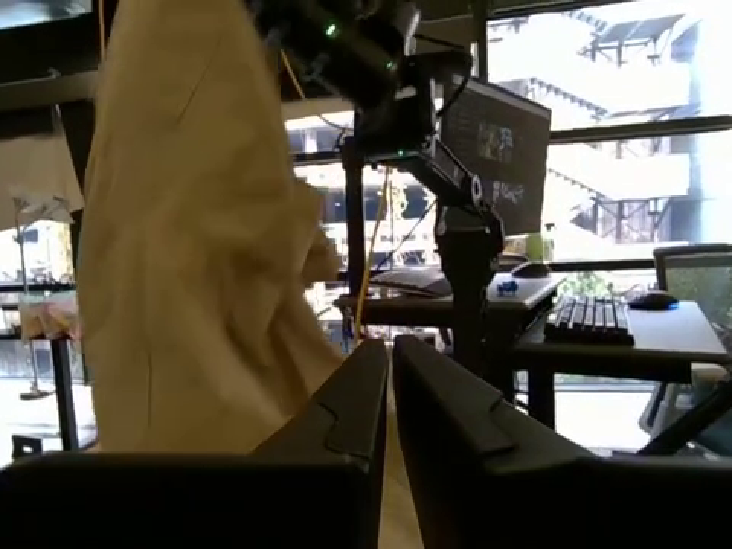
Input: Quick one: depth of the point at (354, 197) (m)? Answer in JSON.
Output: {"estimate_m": 1.334}
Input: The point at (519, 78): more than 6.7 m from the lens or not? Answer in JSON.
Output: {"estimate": false}
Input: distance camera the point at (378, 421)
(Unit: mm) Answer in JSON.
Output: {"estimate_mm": 70}
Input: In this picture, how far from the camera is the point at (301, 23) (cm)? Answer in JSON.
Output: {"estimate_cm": 38.4}
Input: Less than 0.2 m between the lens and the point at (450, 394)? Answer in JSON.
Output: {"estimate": true}
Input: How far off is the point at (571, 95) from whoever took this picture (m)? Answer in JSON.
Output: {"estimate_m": 3.060}
